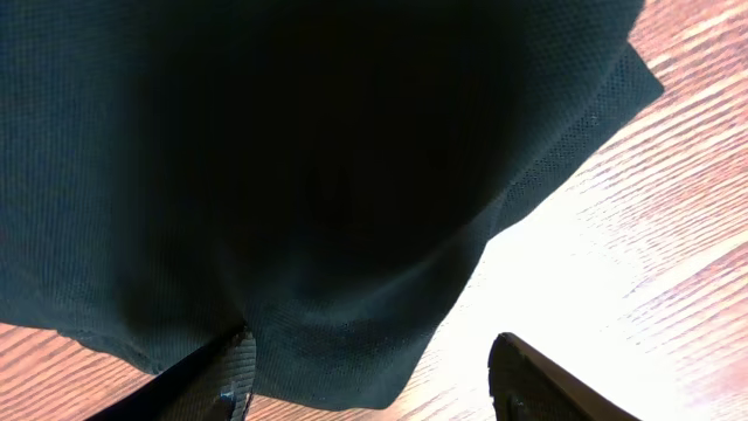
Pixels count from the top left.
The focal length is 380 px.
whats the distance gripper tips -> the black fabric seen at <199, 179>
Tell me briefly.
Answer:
Measured at the fingertips, my distance to the black fabric seen at <199, 179> is 2.4 in.
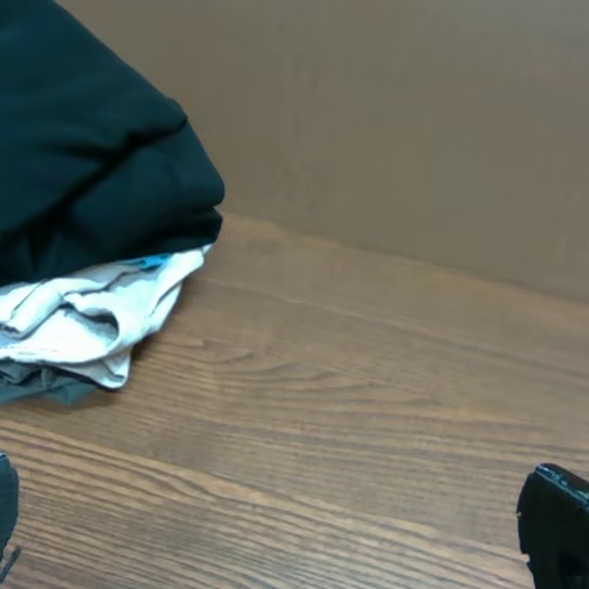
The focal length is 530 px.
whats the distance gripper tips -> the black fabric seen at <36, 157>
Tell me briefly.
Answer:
Measured at the fingertips, my distance to the black fabric seen at <36, 157> is 10.3 in.
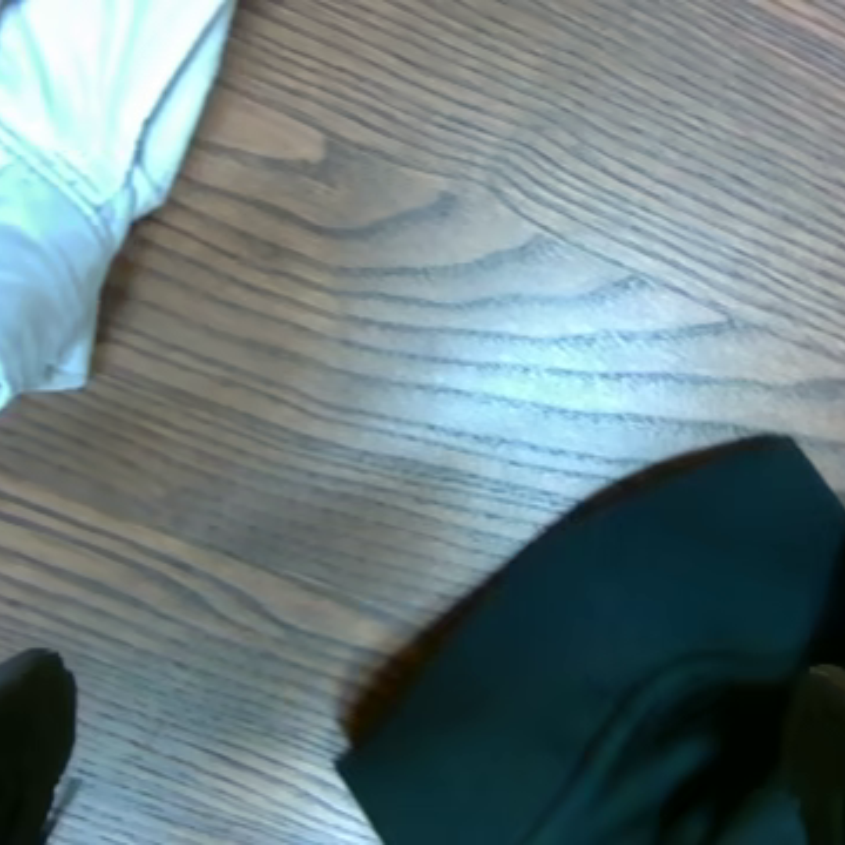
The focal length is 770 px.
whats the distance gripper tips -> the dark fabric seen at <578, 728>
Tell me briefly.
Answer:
Measured at the fingertips, my distance to the dark fabric seen at <578, 728> is 6.0 in.
